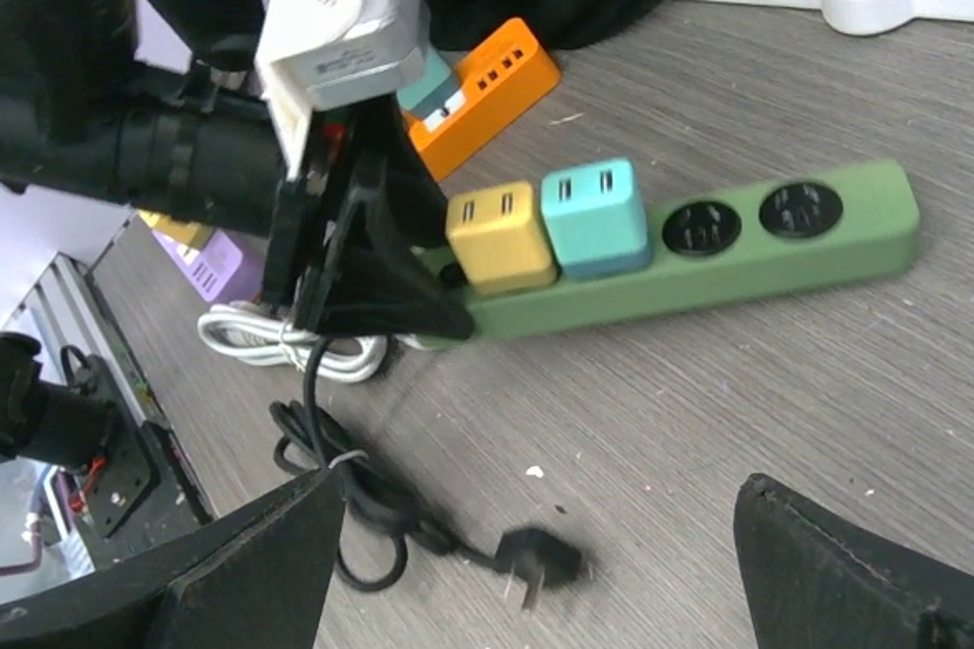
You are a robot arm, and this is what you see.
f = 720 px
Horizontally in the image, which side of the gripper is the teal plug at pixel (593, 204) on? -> right
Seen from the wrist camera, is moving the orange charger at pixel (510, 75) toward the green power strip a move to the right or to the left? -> right
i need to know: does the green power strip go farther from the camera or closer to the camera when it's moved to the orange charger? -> farther
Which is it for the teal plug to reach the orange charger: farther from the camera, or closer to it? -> farther
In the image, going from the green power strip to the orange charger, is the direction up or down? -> up
